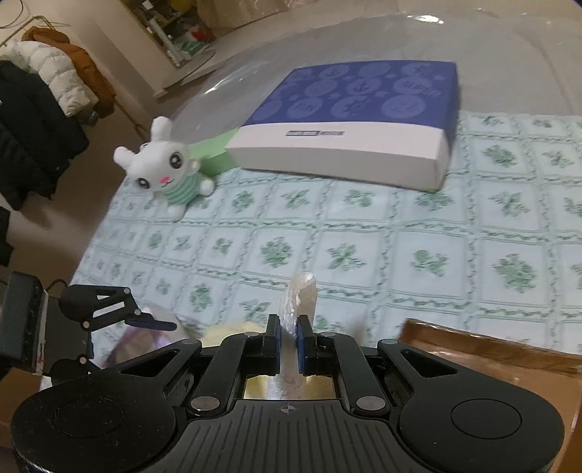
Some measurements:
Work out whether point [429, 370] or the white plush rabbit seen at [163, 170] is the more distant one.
The white plush rabbit seen at [163, 170].
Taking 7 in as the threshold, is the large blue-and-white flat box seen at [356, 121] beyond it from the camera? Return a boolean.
True
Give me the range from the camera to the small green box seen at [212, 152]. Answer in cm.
53.4 cm.
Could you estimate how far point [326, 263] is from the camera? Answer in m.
0.338 m.
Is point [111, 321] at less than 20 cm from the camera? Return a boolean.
False
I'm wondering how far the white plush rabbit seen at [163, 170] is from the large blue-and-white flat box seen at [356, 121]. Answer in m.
0.323 m.
